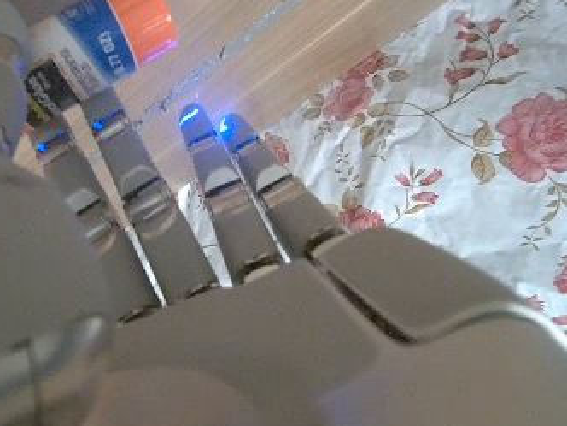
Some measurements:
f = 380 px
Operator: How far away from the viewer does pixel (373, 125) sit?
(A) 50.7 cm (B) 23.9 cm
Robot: (A)
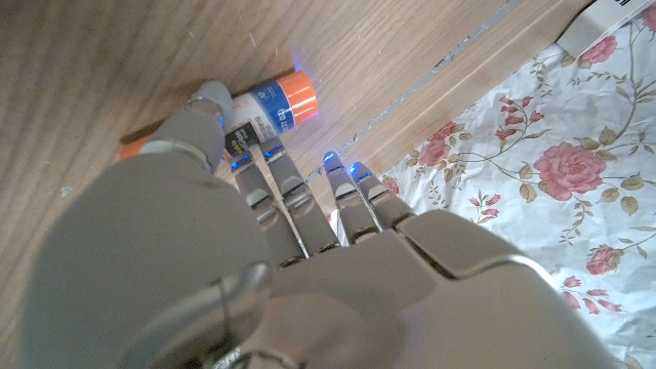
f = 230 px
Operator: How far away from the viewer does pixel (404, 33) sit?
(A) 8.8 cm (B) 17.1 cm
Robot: (B)
